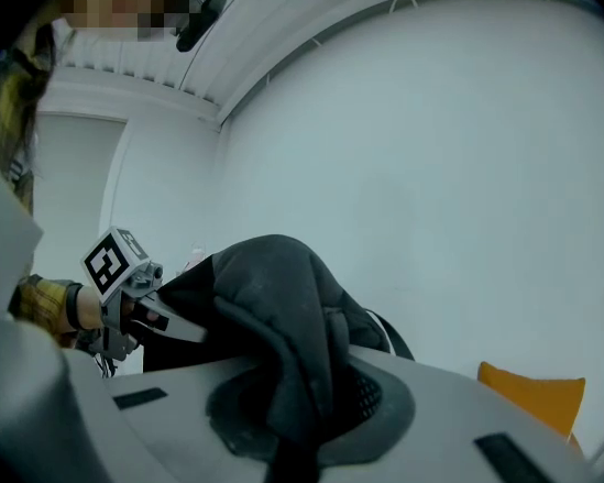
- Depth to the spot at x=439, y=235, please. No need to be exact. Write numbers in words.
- Fifteen inches
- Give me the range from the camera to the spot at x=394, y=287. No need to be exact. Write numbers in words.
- Eighteen inches
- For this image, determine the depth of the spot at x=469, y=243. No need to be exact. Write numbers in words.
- Thirteen inches
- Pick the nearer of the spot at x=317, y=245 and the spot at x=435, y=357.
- The spot at x=435, y=357
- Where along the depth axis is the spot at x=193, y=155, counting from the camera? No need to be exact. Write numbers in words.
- Fifty-eight inches
